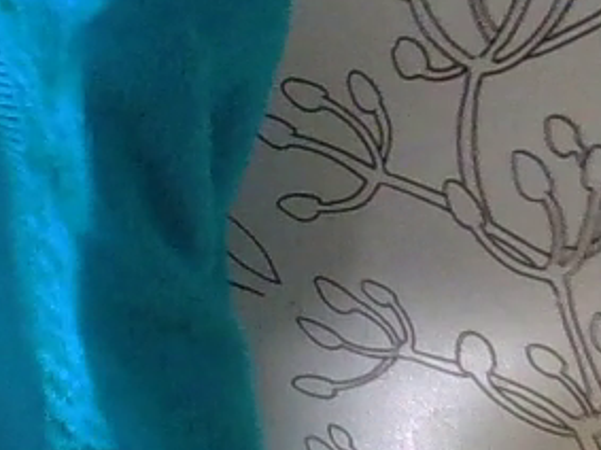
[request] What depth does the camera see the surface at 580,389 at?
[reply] Depth: 0.095m.
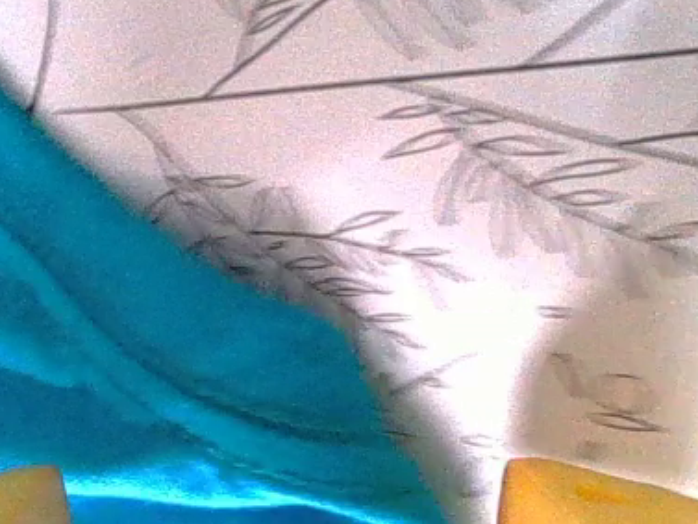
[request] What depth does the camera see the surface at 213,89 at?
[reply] Depth: 0.092m.
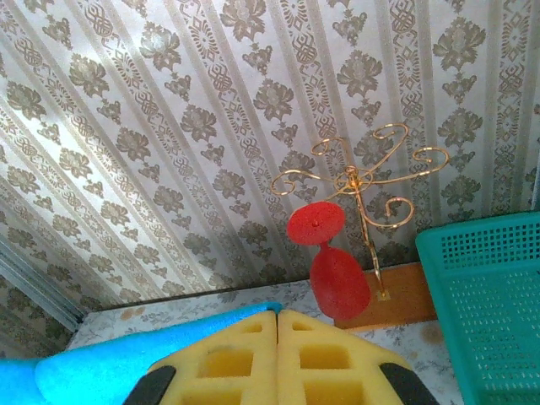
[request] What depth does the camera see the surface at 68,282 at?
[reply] Depth: 0.902m.
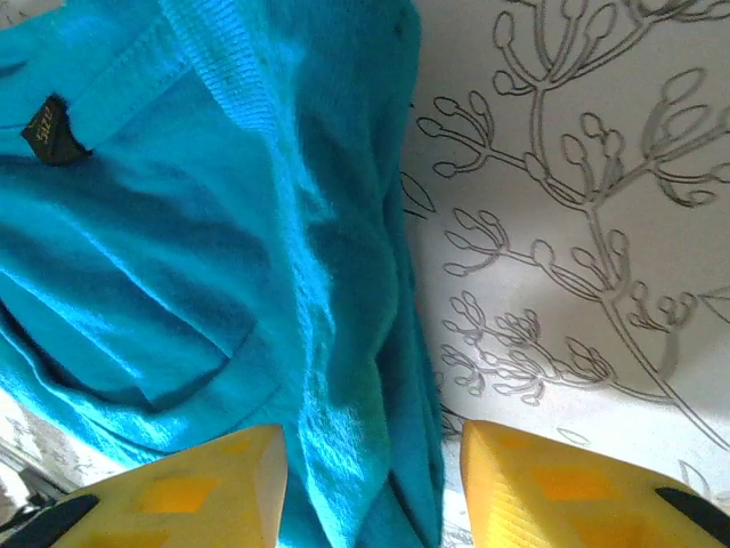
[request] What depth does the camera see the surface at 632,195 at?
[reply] Depth: 0.077m.
